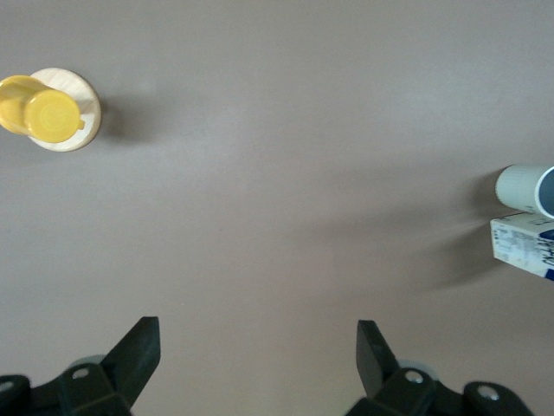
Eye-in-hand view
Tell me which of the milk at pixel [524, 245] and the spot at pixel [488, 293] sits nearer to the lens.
The milk at pixel [524, 245]

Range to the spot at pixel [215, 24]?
533 millimetres

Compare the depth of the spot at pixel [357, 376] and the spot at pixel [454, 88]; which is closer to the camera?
The spot at pixel [454, 88]

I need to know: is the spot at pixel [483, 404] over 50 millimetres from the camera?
Yes

